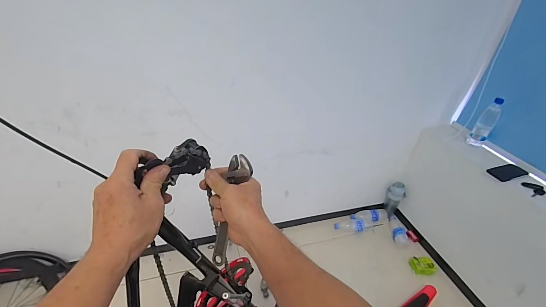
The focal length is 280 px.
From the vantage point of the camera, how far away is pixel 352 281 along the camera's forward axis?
1457 millimetres

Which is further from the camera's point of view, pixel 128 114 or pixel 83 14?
pixel 128 114

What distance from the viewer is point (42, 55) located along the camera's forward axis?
77.7cm

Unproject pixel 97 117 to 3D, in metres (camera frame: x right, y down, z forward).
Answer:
(-0.576, -0.117, 0.916)

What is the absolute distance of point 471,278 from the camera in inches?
49.97

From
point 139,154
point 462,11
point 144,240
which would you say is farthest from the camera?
point 462,11

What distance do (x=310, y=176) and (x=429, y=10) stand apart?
36.56 inches

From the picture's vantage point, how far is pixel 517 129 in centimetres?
123.1

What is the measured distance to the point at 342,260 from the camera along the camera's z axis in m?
1.51

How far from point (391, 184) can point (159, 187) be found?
1429 mm

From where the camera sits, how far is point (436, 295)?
118.9cm

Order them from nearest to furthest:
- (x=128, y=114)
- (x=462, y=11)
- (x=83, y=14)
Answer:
(x=83, y=14) < (x=128, y=114) < (x=462, y=11)

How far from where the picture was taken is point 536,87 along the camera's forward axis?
1015 mm

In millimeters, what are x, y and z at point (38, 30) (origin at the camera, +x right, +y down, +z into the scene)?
(-625, -327, 745)

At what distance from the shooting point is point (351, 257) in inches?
58.61

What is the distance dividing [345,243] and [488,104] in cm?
93.0

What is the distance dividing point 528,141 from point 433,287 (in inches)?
29.10

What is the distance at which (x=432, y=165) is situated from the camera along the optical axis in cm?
135.9

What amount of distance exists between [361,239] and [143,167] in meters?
1.38

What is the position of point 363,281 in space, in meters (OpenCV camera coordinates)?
(0.465, 0.654, 1.432)

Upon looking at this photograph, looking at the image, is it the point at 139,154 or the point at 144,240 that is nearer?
the point at 144,240

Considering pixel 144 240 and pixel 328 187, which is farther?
pixel 328 187

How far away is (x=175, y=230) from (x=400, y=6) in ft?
4.55
